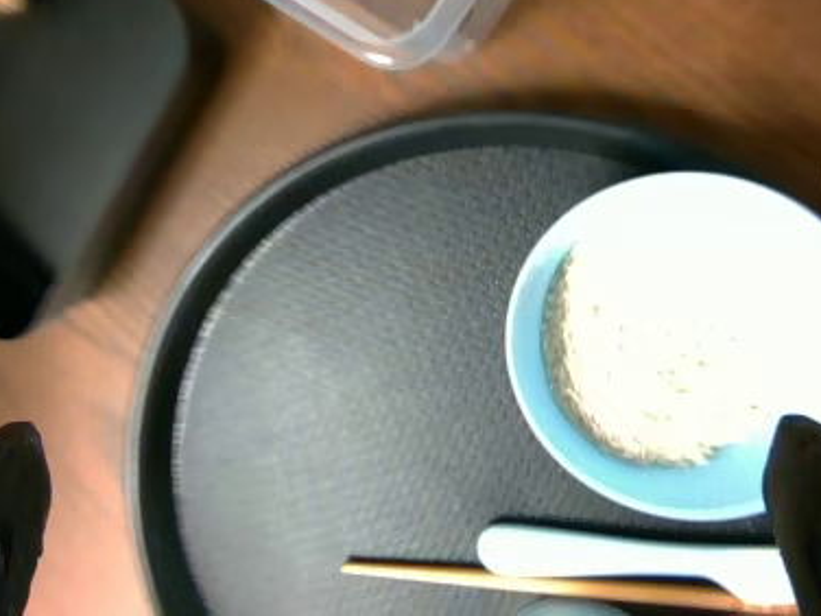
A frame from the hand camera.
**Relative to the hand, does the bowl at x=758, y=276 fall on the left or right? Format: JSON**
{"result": "right"}

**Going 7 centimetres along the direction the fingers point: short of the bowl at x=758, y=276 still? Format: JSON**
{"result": true}

